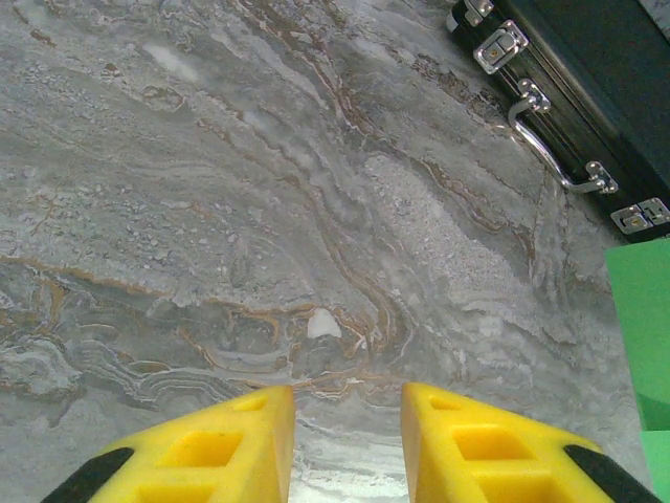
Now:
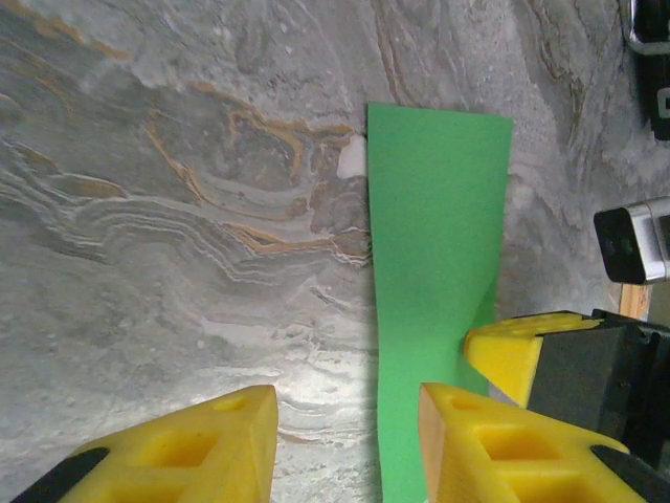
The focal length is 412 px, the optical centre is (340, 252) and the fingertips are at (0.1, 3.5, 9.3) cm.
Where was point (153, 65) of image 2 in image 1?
[183, 295]
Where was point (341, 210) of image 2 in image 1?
[315, 360]
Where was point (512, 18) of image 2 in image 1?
[437, 203]
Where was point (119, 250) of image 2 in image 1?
[164, 403]
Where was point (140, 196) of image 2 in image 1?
[177, 368]
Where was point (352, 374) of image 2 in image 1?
[344, 491]
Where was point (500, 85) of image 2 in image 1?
[439, 248]
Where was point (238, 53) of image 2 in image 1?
[231, 277]
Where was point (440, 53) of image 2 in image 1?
[378, 242]
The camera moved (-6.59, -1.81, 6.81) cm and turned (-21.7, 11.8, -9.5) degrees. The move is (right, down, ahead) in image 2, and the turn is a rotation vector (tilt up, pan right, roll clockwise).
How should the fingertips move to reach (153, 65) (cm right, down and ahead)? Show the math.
Same point in image 1: (183, 295)
Lens distortion: small
Corrected for the turn = (183, 295) rotated by (21.7, -11.8, 9.5) degrees = (73, 92)
Shift in x = 73 - 153 = -80 px
Pixels from centre = 73 - 340 = -267 px
Depth = (focal length * move right - pixels from centre * move ahead) / shift = (412 * (-6.59) - (-267) * 6.81) / (-80) = (-2715.08 - (-1818.27)) / (-80) = -896.81 / (-80) = 11.2 cm
Right of the camera = (x - centre x) * depth / focal length = (153 - 340) * 11.2 / 412 = -5.1 cm
Down from the camera = (y - centre y) * depth / focal length = (65 - 252) * 11.2 / 412 = -5.1 cm
Offset = (right, down, depth) - fingertips = (-5.1, -5.1, 11.2) - (0.1, 3.5, 9.3) = (-5.2, -8.6, 1.9) cm
Would closing now pinch that exact spot? no
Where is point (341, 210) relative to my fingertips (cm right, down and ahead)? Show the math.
Same point in image 1: (315, 360)
Lens distortion: small
Corrected for the turn = (315, 360) rotated by (21.7, -11.8, 9.5) degrees = (224, 190)
Shift in x = 224 - 341 = -117 px
Pixels from centre = 224 - 340 = -116 px
Depth = (focal length * move right - pixels from centre * move ahead) / shift = (412 * (-6.59) - (-116) * 6.81) / (-117) = (-2715.08 - (-789.96)) / (-117) = -1925.12 / (-117) = 16.5 cm
Right of the camera = (x - centre x) * depth / focal length = (341 - 340) * 16.5 / 412 = 0.0 cm
Down from the camera = (y - centre y) * depth / focal length = (210 - 252) * 16.5 / 412 = -1.7 cm
Offset = (right, down, depth) - fingertips = (0.0, -1.7, 16.5) - (0.1, 3.5, 9.3) = (-0.1, -5.2, 7.2) cm
Would closing now pinch that exact spot? no
